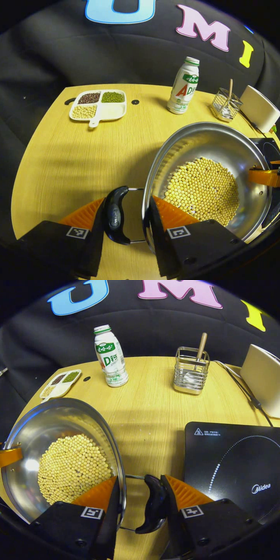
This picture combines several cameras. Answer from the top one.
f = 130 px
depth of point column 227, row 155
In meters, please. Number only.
0.231

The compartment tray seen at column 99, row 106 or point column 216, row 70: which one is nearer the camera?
compartment tray seen at column 99, row 106

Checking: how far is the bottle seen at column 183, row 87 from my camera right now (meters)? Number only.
0.291

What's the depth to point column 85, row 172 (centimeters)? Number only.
21.2

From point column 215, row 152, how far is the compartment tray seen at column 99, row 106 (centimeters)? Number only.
31.8

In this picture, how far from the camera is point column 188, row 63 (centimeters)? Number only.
24.3

